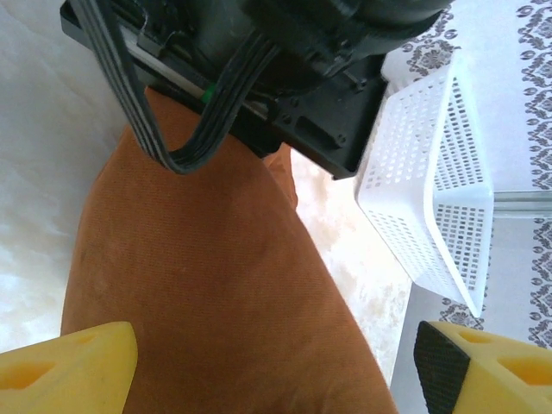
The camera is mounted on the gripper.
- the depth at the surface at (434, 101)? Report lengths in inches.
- 16.2 inches
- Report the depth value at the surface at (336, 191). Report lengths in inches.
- 15.9 inches
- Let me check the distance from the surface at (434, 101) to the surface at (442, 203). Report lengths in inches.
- 12.7 inches
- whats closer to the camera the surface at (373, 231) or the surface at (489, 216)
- The surface at (373, 231)
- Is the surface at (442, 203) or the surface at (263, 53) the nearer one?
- The surface at (263, 53)
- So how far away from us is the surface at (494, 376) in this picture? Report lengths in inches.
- 2.4 inches
